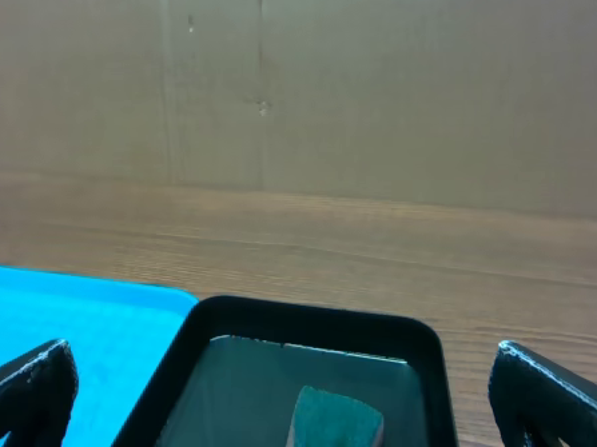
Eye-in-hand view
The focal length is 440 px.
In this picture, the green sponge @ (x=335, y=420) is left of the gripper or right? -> Easy: right.
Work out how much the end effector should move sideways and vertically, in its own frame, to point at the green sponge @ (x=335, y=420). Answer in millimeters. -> Go 32 mm right and 154 mm down.
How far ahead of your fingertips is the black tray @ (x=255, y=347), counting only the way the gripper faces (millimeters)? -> 199 mm more.
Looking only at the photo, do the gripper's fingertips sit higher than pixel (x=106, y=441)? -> Yes.
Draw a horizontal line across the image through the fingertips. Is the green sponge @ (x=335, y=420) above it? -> No.
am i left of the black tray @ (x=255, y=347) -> No.
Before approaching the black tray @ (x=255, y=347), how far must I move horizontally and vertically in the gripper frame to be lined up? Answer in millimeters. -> It's 21 mm left and 179 mm down in the gripper's frame.
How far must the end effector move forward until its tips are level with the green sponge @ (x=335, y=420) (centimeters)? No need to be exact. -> 11 cm from the fingertips.
